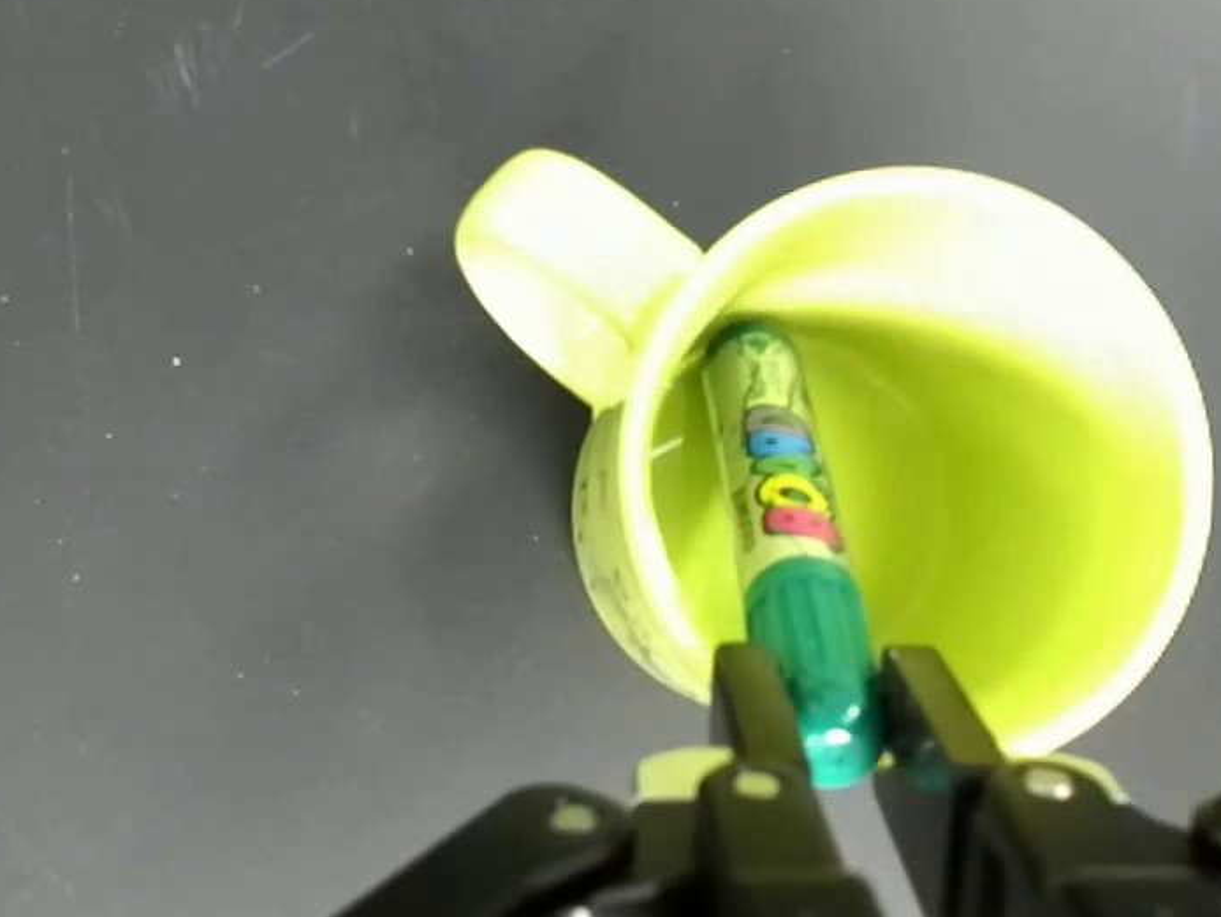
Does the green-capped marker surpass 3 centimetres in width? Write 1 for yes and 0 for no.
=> 0
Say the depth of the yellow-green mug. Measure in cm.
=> Approximately 22.4 centimetres.
